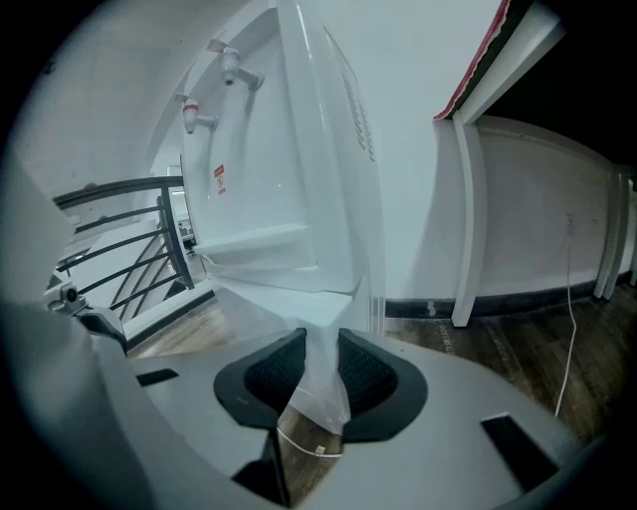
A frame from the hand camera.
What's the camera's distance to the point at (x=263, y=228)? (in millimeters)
178 mm

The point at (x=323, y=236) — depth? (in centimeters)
11.1 cm

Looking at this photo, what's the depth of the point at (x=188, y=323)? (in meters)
0.734 m

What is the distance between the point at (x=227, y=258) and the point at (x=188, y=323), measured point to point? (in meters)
1.004 m

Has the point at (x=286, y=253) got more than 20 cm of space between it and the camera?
no

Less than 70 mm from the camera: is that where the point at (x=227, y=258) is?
no

